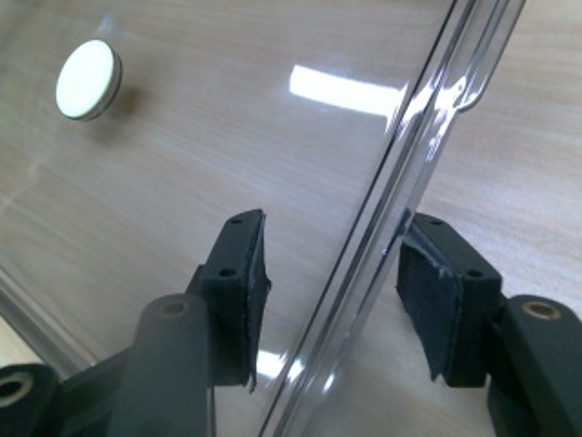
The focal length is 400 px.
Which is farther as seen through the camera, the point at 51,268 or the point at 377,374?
the point at 51,268

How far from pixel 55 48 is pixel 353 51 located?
0.614ft

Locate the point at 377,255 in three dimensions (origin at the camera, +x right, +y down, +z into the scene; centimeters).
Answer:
(2.4, 1.0, 10.9)

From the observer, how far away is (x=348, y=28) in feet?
0.503

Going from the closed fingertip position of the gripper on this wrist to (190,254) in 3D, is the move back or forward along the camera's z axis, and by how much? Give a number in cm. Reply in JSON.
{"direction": "forward", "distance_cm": 4.5}

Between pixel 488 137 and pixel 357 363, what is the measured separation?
3.01 inches

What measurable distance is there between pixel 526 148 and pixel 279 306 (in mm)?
86

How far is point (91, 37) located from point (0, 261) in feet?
0.425

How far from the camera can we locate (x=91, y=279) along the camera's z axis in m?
0.176

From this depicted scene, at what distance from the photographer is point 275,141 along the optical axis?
0.495ft

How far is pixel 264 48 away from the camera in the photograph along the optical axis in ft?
0.550

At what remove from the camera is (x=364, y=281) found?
10.9 centimetres

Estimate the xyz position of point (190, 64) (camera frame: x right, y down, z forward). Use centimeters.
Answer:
(-4.7, -7.1, 18.4)

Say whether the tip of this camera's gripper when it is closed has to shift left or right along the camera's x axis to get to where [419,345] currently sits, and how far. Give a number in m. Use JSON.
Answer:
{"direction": "right", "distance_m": 0.020}

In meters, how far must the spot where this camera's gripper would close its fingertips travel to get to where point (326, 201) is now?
0.020

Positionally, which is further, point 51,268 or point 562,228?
point 51,268

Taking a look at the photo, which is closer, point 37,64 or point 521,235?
point 521,235

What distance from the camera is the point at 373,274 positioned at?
0.354ft

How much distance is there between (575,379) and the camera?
0.177ft

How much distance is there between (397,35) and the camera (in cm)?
14.4

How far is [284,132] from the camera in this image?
150 mm

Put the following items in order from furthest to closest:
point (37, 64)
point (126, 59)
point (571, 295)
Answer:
1. point (37, 64)
2. point (126, 59)
3. point (571, 295)

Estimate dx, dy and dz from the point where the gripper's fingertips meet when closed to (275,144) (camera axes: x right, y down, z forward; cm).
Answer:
(-1.7, -3.4, 3.8)

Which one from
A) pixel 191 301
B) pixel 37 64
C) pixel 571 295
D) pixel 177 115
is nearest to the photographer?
pixel 191 301

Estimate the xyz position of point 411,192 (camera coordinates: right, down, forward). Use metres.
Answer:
(0.033, -0.007, 0.106)

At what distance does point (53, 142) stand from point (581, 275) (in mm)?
233

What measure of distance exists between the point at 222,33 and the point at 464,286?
16.0 cm
